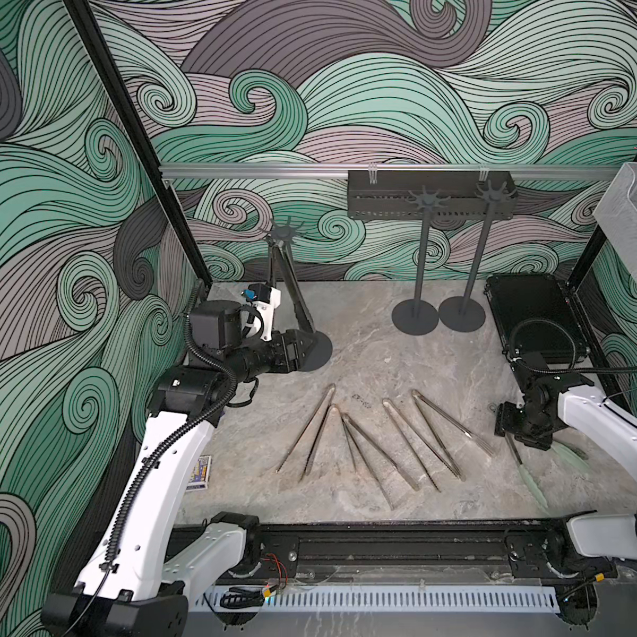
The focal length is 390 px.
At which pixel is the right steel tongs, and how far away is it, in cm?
(389, 416), 94.2 cm
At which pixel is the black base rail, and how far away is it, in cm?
(536, 548), 75.5 cm
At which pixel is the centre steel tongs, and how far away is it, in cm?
(363, 447), 89.6 cm
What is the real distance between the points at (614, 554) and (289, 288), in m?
0.72
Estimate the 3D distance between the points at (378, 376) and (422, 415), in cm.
16.2
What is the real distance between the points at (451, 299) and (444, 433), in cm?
44.2
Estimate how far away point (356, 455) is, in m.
0.88
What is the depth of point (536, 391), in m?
0.65
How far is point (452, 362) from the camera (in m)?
1.05
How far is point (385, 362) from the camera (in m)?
1.05
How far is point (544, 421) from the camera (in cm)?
70.3
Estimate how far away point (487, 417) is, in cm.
94.3
